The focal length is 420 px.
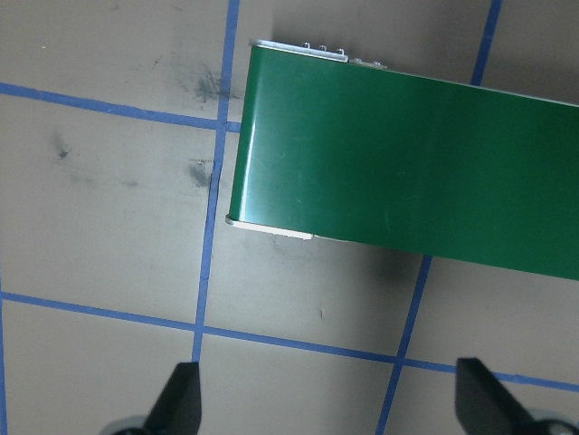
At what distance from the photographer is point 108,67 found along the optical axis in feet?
1.38

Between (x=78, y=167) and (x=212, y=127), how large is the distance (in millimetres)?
154

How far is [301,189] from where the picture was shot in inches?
14.87

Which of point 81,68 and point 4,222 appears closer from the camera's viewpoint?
point 81,68

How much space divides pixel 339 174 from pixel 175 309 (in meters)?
0.26

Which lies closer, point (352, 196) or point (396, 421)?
point (352, 196)

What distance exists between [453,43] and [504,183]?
0.474 feet

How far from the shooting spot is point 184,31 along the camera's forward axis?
16.12 inches

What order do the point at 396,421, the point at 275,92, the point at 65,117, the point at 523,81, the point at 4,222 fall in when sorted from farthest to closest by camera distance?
the point at 396,421, the point at 4,222, the point at 65,117, the point at 523,81, the point at 275,92

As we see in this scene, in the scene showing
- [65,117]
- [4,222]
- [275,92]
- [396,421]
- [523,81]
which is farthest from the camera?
[396,421]

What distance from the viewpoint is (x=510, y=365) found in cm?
49.7

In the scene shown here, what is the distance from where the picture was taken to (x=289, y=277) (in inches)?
18.75

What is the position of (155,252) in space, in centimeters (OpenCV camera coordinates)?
(-15.8, 4.2, 47.4)

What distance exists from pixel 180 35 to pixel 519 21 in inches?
12.85

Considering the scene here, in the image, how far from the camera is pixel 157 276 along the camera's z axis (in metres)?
0.48

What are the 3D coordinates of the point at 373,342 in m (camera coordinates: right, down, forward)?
(0.093, 0.150, 0.495)

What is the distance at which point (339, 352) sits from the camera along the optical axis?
500mm

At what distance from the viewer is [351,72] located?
35.1cm

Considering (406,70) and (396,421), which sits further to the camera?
(396,421)

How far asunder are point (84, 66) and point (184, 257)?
223 millimetres

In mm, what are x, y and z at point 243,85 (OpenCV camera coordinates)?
(-51, -130, 421)

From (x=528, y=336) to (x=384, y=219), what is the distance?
0.842 feet

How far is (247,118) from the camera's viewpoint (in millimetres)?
364
